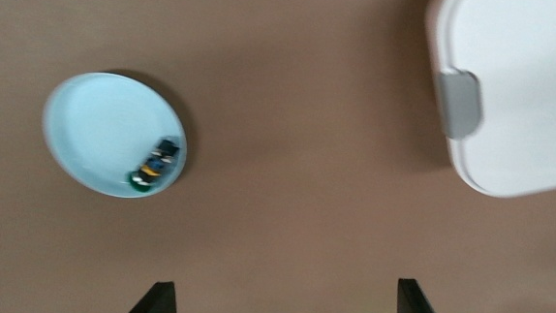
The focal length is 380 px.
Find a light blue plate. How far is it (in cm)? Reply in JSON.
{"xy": [107, 120], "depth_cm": 51.3}
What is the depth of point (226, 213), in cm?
57.6
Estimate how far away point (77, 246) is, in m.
0.603
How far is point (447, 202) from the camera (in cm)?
56.6
